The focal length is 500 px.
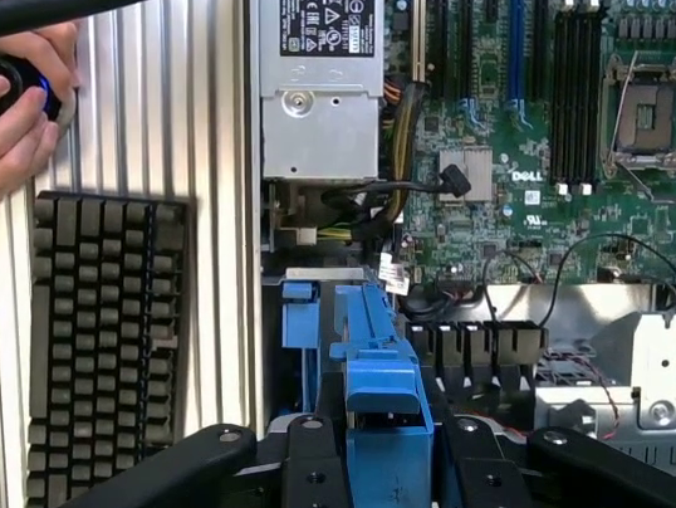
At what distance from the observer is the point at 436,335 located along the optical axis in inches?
14.20

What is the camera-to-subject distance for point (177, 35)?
16.62 inches

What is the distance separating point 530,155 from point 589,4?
0.125 meters

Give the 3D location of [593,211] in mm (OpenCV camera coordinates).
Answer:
(223, -37, 427)

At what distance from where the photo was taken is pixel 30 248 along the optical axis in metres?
0.438

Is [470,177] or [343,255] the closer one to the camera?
[343,255]

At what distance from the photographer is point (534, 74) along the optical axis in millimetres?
409

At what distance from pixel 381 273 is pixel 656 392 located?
0.719 ft

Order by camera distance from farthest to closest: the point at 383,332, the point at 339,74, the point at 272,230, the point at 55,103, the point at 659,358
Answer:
1. the point at 55,103
2. the point at 659,358
3. the point at 272,230
4. the point at 339,74
5. the point at 383,332

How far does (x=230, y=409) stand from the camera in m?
0.449

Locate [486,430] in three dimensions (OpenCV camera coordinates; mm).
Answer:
(32, 39, 107)

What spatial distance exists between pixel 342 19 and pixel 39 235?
306mm

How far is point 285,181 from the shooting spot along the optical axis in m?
0.300

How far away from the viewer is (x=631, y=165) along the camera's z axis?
0.413 meters

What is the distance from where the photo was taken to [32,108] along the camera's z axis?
38.6 centimetres

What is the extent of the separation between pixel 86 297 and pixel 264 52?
10.46 inches

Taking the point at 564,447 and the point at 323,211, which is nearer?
the point at 564,447

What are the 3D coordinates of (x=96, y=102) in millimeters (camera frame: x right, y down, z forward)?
(-210, -131, 426)

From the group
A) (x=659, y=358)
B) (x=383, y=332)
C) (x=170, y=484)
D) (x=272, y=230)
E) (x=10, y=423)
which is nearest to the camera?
(x=170, y=484)

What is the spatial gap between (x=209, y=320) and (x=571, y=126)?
1.169 ft

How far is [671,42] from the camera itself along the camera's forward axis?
1.349ft

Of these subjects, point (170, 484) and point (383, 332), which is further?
point (383, 332)

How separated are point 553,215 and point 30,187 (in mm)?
459
